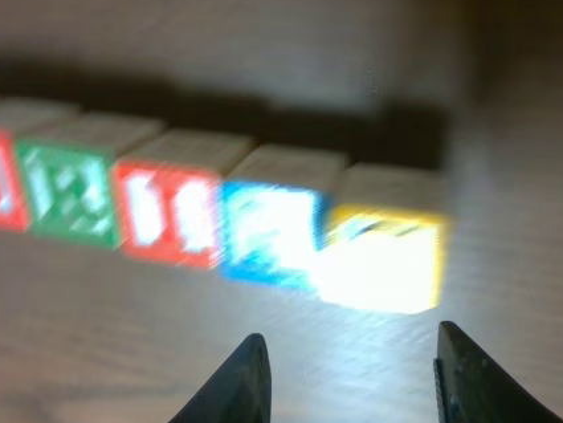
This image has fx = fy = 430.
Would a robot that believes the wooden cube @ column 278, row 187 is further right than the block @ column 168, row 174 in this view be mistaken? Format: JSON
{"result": "no"}

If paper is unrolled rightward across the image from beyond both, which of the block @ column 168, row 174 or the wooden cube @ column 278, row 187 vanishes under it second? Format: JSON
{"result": "the wooden cube"}

